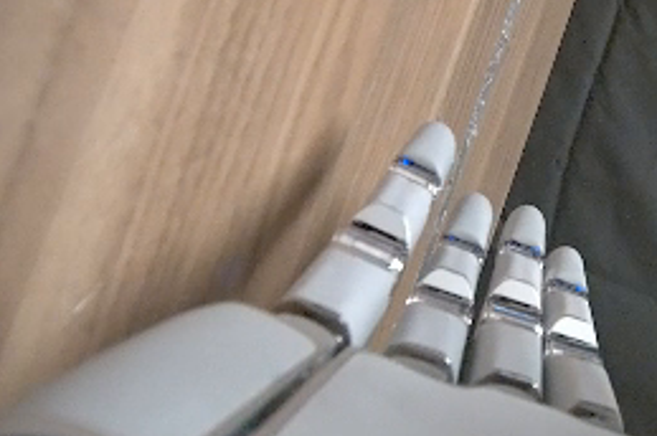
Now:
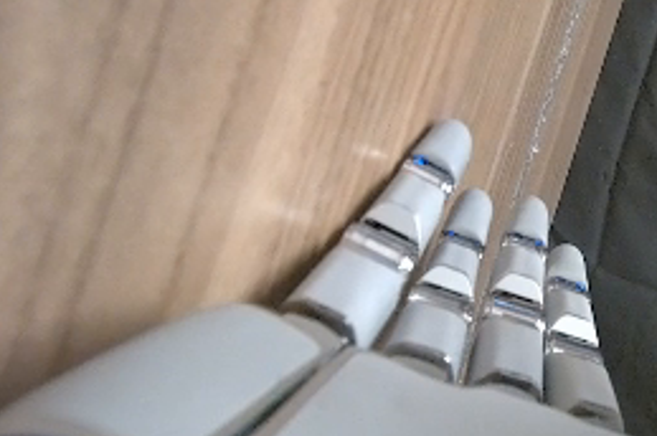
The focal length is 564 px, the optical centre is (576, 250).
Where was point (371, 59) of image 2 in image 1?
[242, 32]
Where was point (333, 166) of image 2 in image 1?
[200, 138]
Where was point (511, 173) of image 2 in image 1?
hidden
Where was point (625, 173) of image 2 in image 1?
[578, 160]
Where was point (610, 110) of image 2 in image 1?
[564, 96]
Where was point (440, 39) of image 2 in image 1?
[335, 15]
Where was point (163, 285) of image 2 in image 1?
out of view
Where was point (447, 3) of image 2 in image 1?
out of view
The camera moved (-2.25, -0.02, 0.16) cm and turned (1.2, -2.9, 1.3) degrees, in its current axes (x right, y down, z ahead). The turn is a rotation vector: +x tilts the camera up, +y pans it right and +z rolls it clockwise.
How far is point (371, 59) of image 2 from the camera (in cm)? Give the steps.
Same point in image 1: (242, 32)
Lens distortion: small, but non-square pixels can throw off triangulation
Estimated depth: about 13.1 cm
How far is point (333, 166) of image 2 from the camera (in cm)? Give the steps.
Same point in image 1: (200, 138)
Lens distortion: small, but non-square pixels can throw off triangulation
Estimated depth: about 12.9 cm
